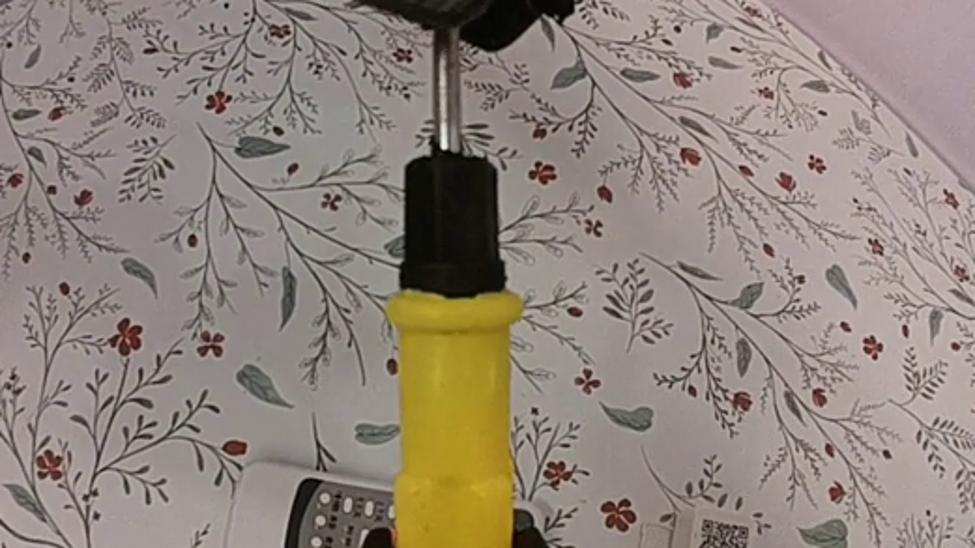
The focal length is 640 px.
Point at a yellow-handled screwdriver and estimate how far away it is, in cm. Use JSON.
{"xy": [453, 313], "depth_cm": 8.0}
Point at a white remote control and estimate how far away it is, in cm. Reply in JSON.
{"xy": [300, 524], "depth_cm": 24.1}
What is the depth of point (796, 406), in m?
0.30
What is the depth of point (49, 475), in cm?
24.9
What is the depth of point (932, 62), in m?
0.42
